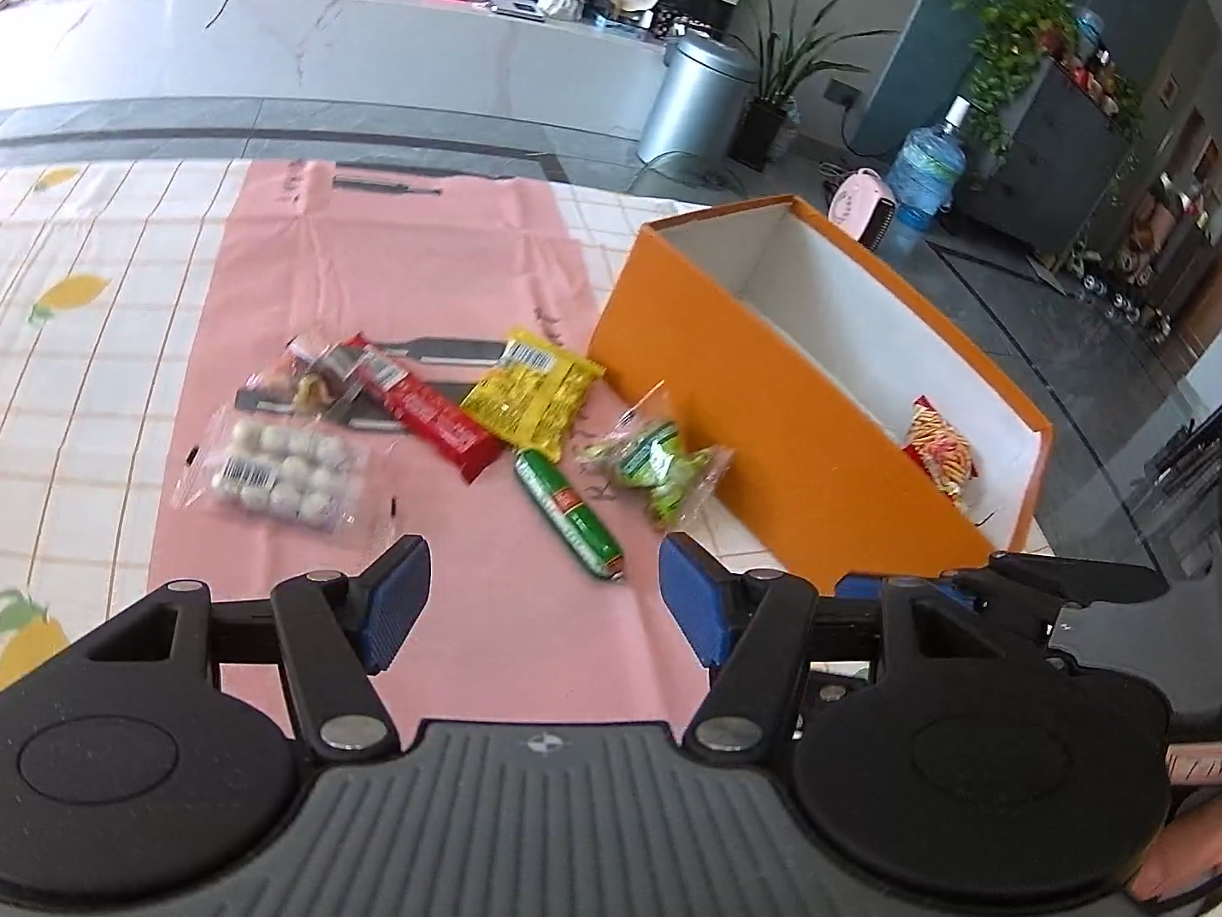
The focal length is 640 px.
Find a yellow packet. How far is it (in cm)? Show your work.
Pixel: (529, 393)
Endpoints: (487, 371), (576, 417)
Size in pixels = √((576 − 487)² + (417 − 371)²) = 100 px
Physical size ≈ 6.3 cm
Depth = focal length × physical size ÷ size in pixels = 640 × 6.3 ÷ 100 = 40.3 cm
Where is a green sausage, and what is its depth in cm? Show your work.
Pixel: (568, 517)
Endpoints: (520, 450), (618, 577)
Size in pixels = √((618 − 520)² + (577 − 450)²) = 160 px
Physical size ≈ 8.9 cm
Depth = focal length × physical size ÷ size in pixels = 640 × 8.9 ÷ 160 = 35.6 cm
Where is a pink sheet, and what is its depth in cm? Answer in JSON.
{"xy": [405, 269], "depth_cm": 46.5}
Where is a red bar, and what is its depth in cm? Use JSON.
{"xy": [431, 415], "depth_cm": 36.0}
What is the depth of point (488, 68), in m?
1.594
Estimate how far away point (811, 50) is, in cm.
180.5
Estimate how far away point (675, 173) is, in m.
1.752
